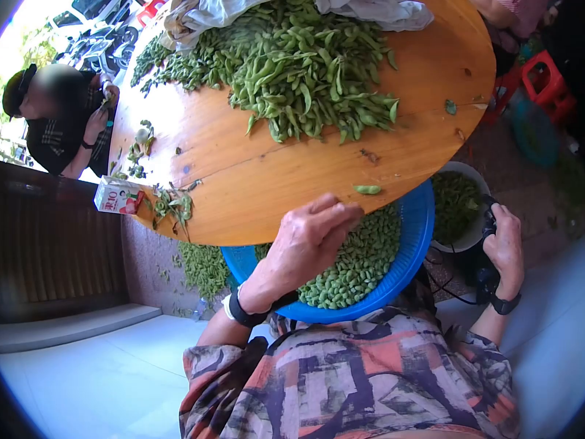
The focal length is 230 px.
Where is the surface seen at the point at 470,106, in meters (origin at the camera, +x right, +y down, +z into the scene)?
(0.298, -0.185, 0.250)

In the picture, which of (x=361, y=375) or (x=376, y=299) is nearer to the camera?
(x=361, y=375)

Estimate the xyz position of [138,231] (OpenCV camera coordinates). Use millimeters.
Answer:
(-1183, 112, 1432)

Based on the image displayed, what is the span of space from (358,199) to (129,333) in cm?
137.2

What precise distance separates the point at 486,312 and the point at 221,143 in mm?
564

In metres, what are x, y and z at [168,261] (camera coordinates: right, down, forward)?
(-0.827, 0.287, 1.312)

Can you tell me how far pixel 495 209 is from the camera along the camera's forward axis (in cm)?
25.2

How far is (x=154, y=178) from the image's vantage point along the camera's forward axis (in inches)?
16.29

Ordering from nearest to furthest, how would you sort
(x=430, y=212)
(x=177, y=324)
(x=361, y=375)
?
1. (x=361, y=375)
2. (x=430, y=212)
3. (x=177, y=324)

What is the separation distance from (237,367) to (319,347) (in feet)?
0.441

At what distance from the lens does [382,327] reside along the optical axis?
276 millimetres

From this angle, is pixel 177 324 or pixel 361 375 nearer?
pixel 361 375

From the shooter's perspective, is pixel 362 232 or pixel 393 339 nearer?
pixel 393 339

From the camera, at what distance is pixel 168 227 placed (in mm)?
391

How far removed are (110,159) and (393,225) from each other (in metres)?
0.766

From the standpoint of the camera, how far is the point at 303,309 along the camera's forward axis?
401mm

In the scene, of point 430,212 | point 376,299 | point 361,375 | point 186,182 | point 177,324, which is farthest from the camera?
point 177,324

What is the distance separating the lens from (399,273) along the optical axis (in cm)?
35.0

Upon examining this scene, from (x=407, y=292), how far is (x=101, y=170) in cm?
115.6

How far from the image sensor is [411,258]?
336mm

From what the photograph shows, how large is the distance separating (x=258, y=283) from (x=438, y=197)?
29.25 inches

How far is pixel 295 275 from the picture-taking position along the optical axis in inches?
9.27

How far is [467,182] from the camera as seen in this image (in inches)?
24.64
